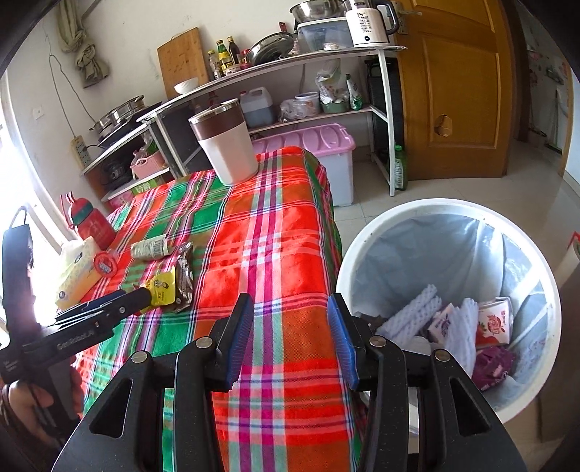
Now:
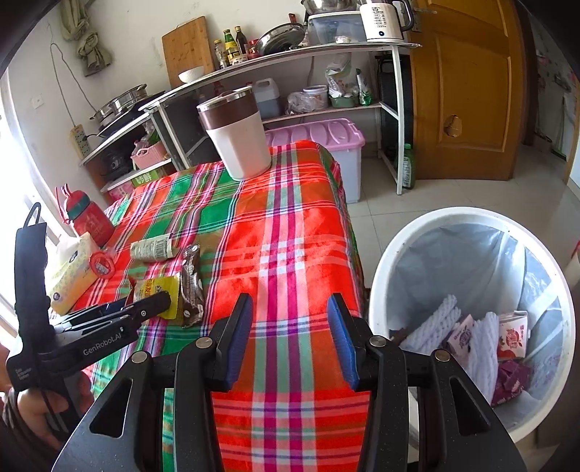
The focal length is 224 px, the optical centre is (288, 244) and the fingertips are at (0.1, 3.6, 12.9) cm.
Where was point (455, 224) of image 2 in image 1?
[426, 215]
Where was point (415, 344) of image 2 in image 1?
[391, 330]
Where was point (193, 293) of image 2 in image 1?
[184, 283]
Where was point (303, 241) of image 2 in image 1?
[281, 235]
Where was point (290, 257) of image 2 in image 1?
[268, 249]
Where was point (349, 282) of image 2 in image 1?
[320, 269]
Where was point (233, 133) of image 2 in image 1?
[222, 143]
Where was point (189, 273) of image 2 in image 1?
[182, 266]
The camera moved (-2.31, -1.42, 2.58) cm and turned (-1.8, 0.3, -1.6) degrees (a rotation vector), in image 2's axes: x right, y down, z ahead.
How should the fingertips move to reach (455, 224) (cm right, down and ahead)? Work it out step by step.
In image 1: (426, 215)
Lens distortion: too large to triangulate
Depth by eye ≈ 19.4 cm
Right of the camera ≈ 18.3 cm
Down from the camera ≈ -2.2 cm
Offset = (right, down, depth) - fingertips = (18.3, -2.2, 19.4) - (0.1, 3.6, 12.9) = (18.2, -5.8, 6.5) cm
Between the fingers? no
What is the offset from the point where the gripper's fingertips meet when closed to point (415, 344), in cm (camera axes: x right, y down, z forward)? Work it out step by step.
In image 1: (391, 330)
Lens distortion: too large to triangulate
Depth by eye ≈ 18.1 cm
Right of the camera ≈ 12.8 cm
Down from the camera ≈ 10.0 cm
Offset = (right, down, depth) - fingertips = (12.8, 10.0, 18.1) - (0.1, 3.6, 12.9) = (12.7, 6.4, 5.2) cm
Between the fingers? no
